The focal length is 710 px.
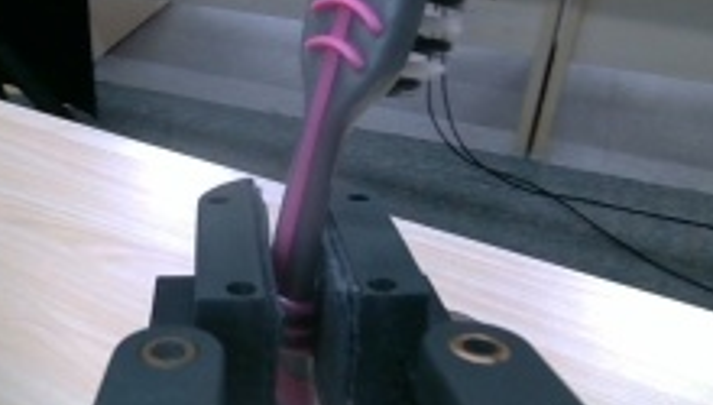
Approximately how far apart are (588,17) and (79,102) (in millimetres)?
1010

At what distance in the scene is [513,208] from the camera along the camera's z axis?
5.038ft

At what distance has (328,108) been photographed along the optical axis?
0.090 m

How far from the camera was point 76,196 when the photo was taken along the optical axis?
469 mm

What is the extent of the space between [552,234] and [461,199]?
18.9cm

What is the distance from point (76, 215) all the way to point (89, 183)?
0.035 meters

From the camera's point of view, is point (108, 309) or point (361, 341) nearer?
point (361, 341)

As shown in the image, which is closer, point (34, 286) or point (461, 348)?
point (461, 348)

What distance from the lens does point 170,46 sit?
1981mm

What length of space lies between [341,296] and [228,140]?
1.644 m

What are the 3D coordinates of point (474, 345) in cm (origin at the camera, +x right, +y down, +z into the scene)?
(1.2, 1.5, 7.6)

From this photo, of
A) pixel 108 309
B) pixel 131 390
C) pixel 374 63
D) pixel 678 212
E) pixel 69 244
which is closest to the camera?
pixel 131 390

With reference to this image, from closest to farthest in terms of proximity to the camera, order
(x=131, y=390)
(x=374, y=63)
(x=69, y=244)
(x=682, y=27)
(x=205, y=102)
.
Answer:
(x=131, y=390), (x=374, y=63), (x=69, y=244), (x=682, y=27), (x=205, y=102)

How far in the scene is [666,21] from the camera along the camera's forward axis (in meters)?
1.354

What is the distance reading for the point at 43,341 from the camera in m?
0.371

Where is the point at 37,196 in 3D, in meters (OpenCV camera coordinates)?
(-0.225, -0.004, 0.467)

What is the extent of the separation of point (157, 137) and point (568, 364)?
1.457 meters

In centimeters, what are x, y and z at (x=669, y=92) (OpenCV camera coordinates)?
(69.9, -25.3, 176.5)

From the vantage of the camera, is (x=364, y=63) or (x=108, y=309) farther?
(x=108, y=309)

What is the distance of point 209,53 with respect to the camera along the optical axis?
1.946m

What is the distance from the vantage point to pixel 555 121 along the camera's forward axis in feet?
5.503

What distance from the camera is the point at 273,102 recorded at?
1.800 metres

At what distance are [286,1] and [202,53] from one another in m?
0.508
